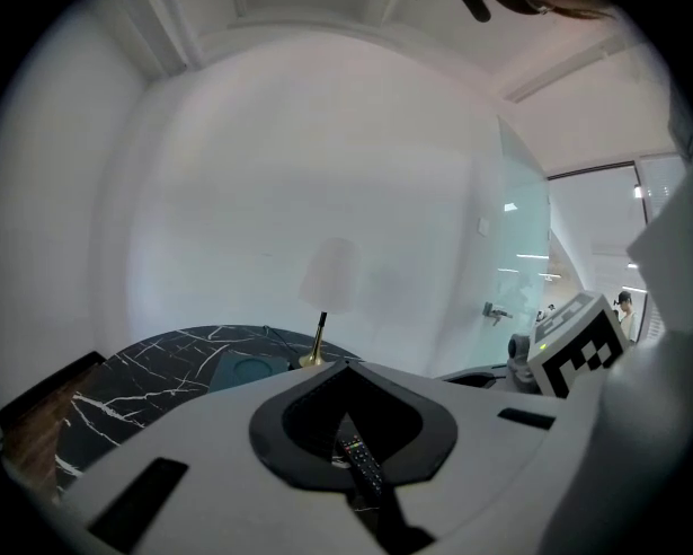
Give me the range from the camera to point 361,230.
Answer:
around 26.9 inches
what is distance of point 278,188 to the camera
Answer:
around 23.7 inches
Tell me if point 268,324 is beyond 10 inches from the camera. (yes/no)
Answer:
yes
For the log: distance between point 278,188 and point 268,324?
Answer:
around 21.6 inches
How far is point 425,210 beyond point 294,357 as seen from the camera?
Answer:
around 9.9 inches
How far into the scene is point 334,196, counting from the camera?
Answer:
around 25.4 inches
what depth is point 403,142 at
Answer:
around 26.3 inches
